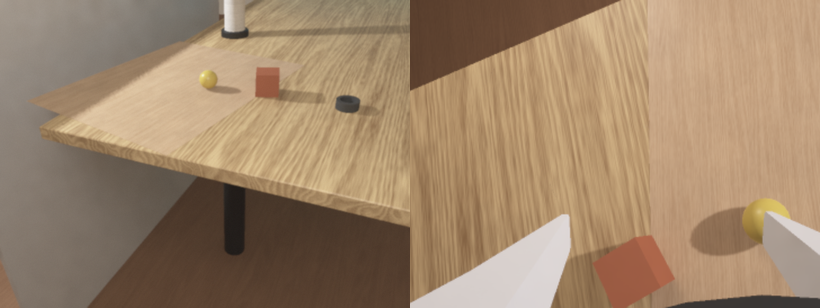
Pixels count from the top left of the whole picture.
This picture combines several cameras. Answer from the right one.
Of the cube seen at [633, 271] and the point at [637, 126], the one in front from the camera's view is the cube seen at [633, 271].
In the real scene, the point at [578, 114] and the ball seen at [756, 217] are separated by 0.25 metres, point to point.
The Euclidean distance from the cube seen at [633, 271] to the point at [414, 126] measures 0.42 metres.
